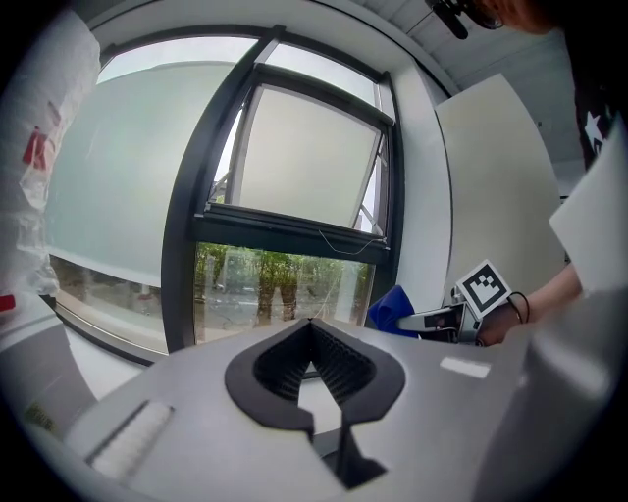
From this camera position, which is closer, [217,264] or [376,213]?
[217,264]

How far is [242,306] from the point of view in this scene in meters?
0.654

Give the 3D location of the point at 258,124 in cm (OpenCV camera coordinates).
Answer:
(-28.4, -65.9, 61.4)

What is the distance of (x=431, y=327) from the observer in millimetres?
182

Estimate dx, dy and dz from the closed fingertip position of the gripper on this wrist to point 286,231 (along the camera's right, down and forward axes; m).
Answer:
(-0.104, -0.116, 0.412)

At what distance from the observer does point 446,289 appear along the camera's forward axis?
1.453 ft

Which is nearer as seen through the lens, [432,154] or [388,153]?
[432,154]

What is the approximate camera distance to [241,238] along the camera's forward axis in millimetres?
481

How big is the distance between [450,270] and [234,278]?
2.988ft

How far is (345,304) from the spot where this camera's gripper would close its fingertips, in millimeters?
820

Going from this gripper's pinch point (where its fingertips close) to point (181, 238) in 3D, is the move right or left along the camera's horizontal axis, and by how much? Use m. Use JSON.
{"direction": "left", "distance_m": 0.424}

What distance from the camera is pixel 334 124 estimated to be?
72.5cm

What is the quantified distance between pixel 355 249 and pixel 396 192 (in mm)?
398

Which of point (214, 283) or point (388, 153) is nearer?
point (214, 283)

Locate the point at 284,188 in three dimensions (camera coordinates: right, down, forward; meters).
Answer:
(-0.152, -0.320, 0.742)

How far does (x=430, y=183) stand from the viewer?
55.3cm

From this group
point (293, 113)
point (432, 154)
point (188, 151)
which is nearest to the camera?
point (188, 151)

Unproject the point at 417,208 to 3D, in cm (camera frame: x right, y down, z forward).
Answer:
(50.6, -19.9, 61.8)

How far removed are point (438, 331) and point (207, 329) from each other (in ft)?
2.820

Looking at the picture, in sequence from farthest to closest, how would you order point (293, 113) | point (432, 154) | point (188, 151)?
point (293, 113)
point (432, 154)
point (188, 151)

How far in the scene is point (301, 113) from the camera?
0.660 m

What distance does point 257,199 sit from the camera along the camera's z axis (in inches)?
28.13

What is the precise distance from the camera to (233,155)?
2.080 feet

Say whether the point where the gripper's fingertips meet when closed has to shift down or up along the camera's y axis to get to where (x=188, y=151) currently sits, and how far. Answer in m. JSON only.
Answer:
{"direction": "up", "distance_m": 0.383}

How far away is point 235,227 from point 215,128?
1.241 feet

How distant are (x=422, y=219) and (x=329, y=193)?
506mm

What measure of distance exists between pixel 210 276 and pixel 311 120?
0.968 meters
